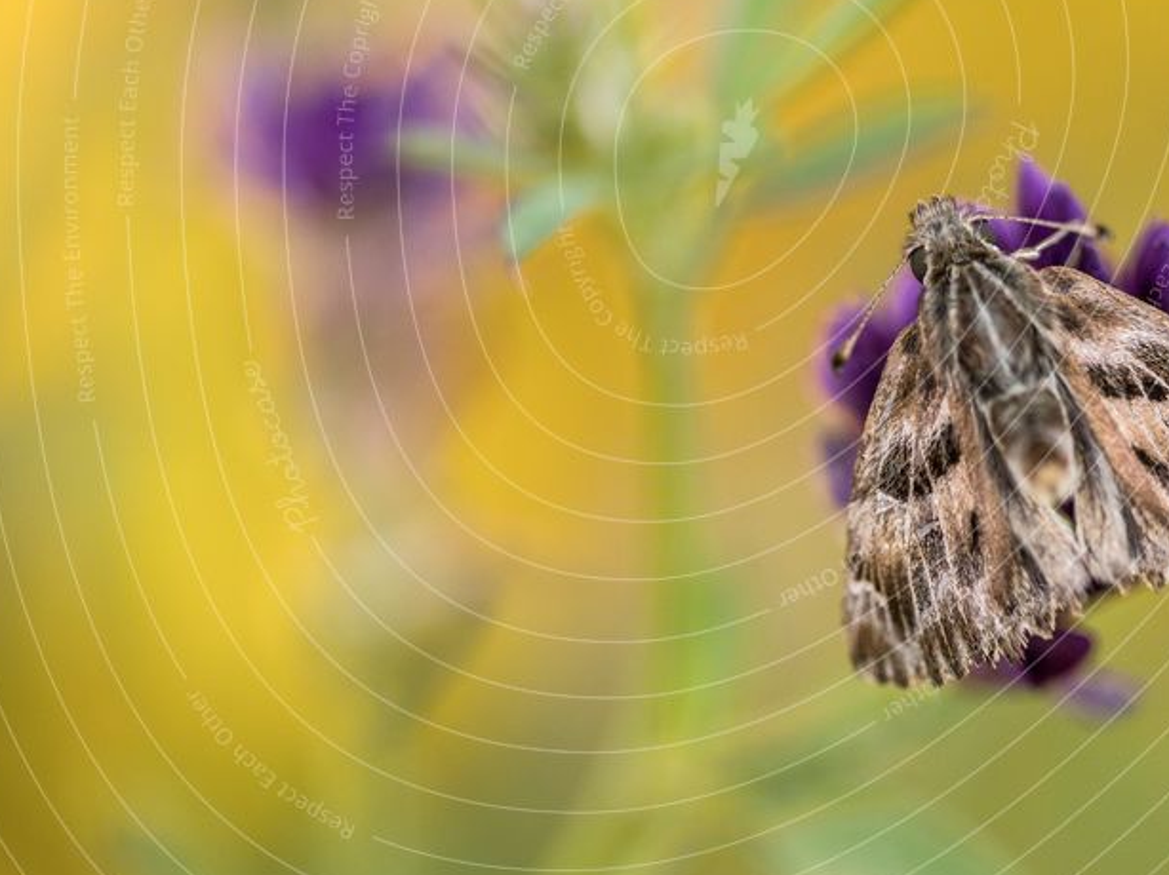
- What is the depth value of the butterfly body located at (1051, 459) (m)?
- roughly 0.105 meters
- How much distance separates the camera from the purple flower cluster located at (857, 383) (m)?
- roughly 0.110 meters
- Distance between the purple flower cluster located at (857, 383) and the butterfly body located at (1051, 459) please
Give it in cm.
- roughly 1.0 centimeters
